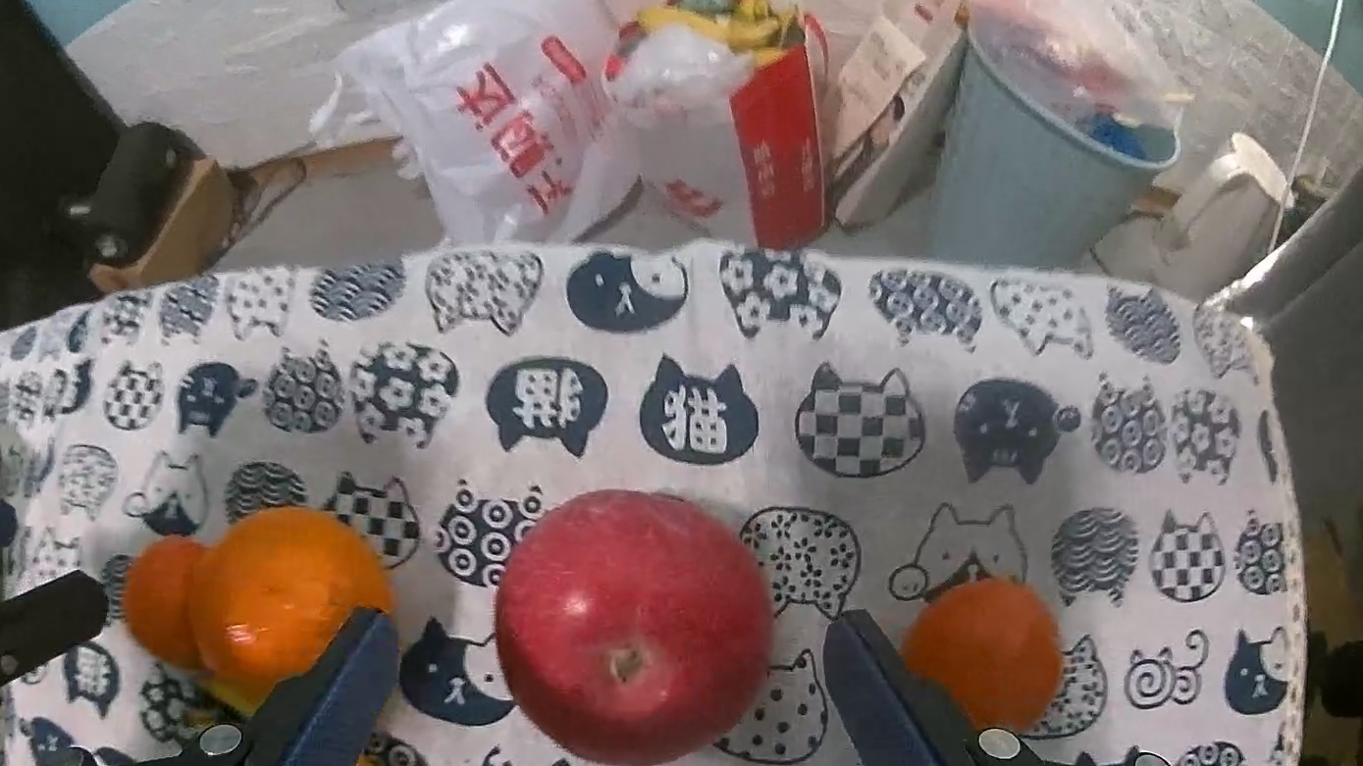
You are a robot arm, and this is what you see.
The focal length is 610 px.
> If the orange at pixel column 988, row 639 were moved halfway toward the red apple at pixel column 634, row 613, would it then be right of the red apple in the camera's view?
yes
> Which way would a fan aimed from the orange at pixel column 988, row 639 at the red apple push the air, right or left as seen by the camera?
left
